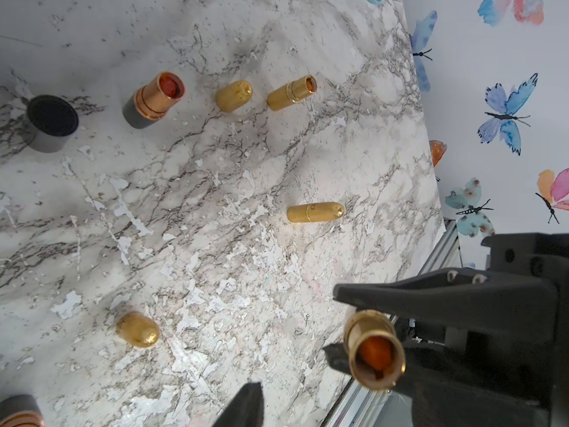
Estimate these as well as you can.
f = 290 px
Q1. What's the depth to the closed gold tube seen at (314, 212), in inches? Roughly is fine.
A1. roughly 12 in

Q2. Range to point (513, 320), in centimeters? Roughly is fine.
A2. roughly 9 cm

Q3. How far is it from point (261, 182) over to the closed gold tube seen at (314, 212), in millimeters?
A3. roughly 62 mm

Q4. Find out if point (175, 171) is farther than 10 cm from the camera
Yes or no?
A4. yes

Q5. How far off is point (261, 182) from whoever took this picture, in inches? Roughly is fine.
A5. roughly 12 in

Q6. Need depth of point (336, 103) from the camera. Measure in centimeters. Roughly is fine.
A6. roughly 40 cm

